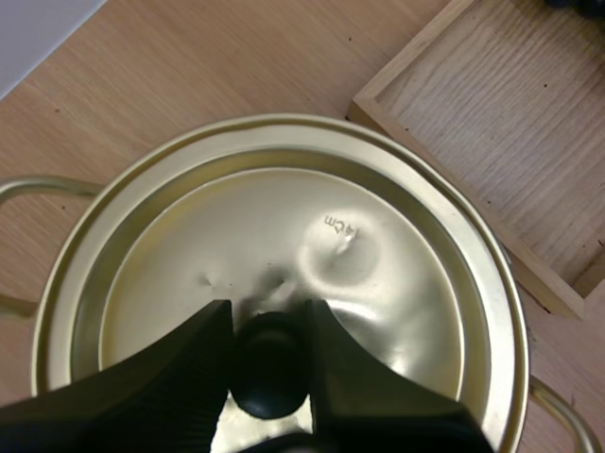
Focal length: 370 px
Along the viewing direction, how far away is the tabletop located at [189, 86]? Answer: The camera is 20.8 cm from the tabletop located at [189, 86].
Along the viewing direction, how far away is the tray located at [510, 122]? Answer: The camera is 20.2 cm from the tray located at [510, 122].
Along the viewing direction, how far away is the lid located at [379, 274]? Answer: The camera is 13.3 cm from the lid located at [379, 274].
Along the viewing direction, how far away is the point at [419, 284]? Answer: The camera is 13.3 cm from the point at [419, 284].
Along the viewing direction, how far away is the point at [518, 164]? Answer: The camera is 20.0 cm from the point at [518, 164].
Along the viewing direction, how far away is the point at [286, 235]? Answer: The camera is 13.4 cm from the point at [286, 235].
